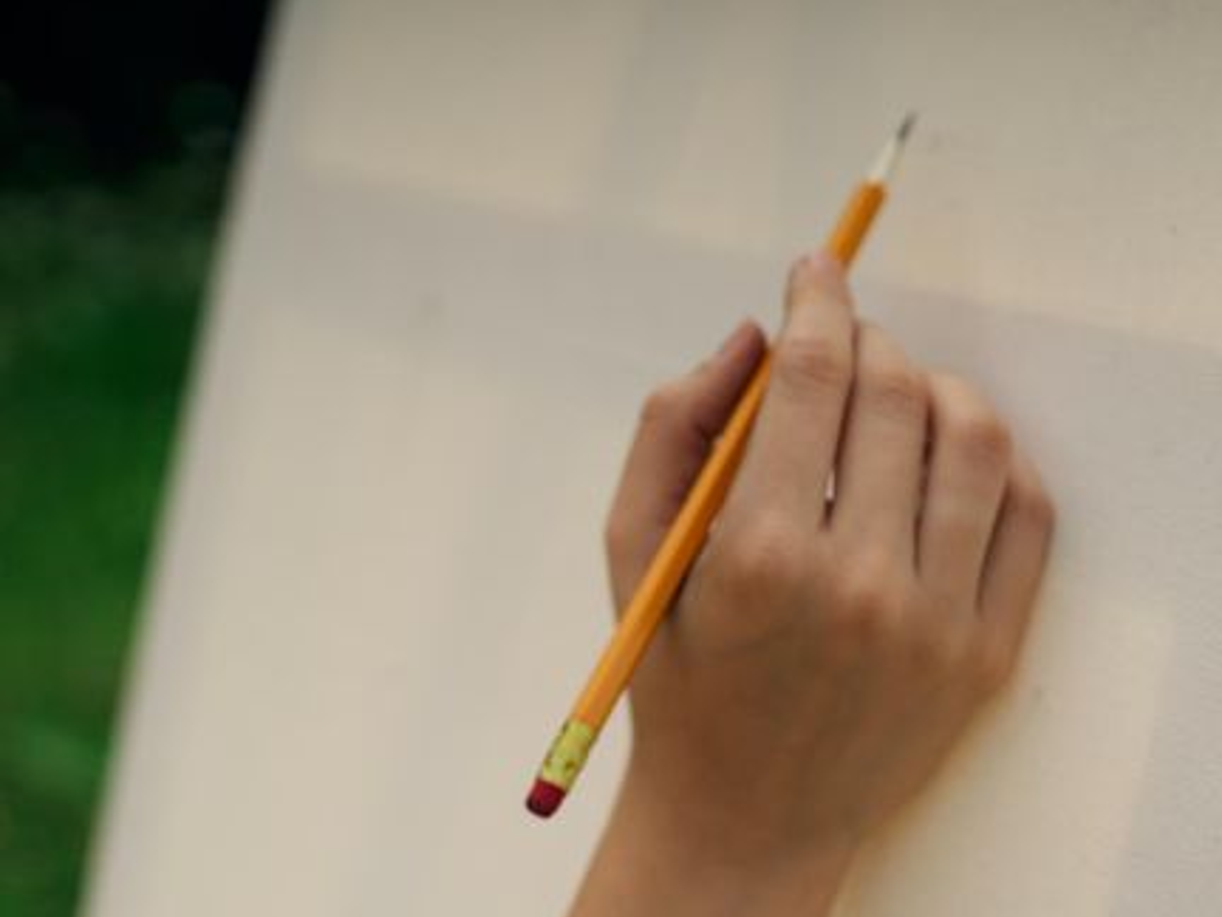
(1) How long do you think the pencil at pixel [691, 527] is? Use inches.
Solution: 6.8
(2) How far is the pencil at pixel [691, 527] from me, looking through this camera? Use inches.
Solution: 23.2
